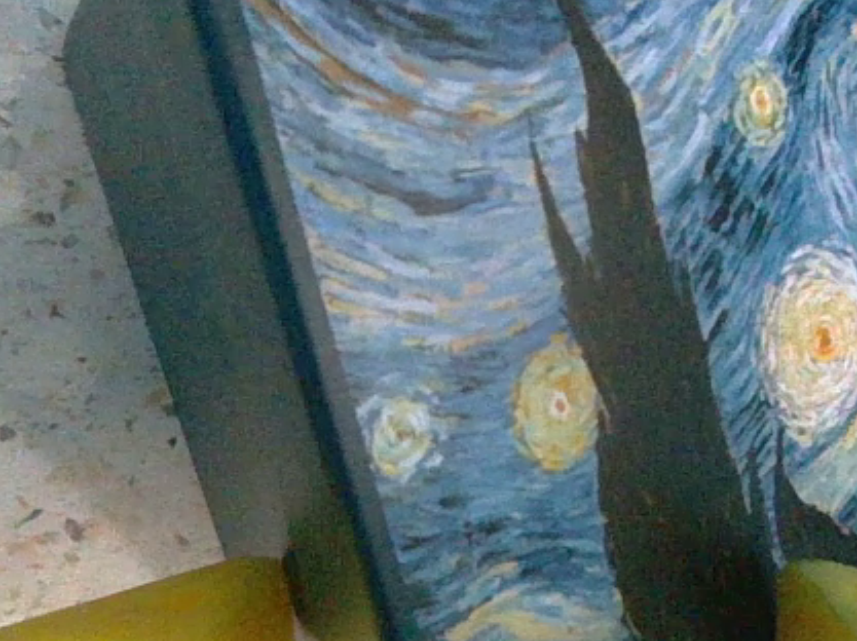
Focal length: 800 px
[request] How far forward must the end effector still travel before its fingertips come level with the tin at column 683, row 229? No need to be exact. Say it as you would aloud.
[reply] one centimetre
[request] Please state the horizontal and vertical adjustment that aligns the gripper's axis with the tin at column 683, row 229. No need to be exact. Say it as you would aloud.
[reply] right: two centimetres; up: four centimetres
